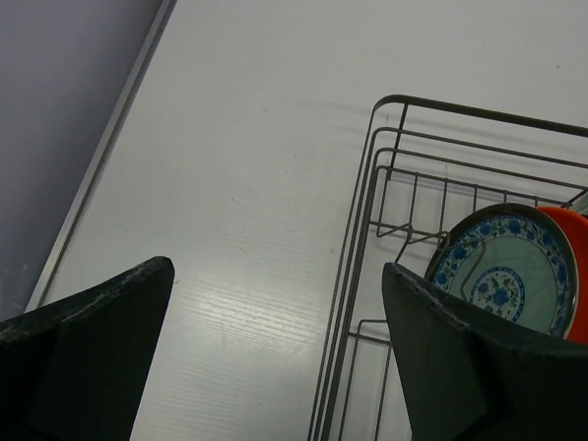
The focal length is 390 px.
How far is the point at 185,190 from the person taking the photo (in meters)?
0.41

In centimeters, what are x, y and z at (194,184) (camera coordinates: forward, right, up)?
(41.8, -10.7, 3.9)

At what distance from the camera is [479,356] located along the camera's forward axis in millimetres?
72

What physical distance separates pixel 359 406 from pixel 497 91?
0.38m

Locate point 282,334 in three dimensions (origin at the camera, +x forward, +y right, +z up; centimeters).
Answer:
(36.3, -1.1, -10.7)

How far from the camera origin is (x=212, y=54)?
477 mm

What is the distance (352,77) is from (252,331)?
1.024 ft

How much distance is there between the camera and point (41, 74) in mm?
386

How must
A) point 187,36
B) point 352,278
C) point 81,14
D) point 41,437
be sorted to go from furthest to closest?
point 187,36
point 81,14
point 352,278
point 41,437

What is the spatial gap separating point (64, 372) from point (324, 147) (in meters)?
0.38

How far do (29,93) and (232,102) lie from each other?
0.20 meters

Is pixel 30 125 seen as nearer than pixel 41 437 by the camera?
No

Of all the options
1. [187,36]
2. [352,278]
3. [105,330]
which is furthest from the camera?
[187,36]

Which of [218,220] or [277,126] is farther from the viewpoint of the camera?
[277,126]

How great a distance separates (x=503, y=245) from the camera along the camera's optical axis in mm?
313

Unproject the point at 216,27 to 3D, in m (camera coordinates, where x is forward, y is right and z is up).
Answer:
(0.492, -0.099, 0.247)

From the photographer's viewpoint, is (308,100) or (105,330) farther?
(308,100)

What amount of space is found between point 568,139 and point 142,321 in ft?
1.59

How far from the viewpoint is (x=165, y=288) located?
0.14 m

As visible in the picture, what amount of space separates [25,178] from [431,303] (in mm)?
431

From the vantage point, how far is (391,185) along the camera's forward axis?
0.41 m

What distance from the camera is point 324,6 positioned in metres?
0.50

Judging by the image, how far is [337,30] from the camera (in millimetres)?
487
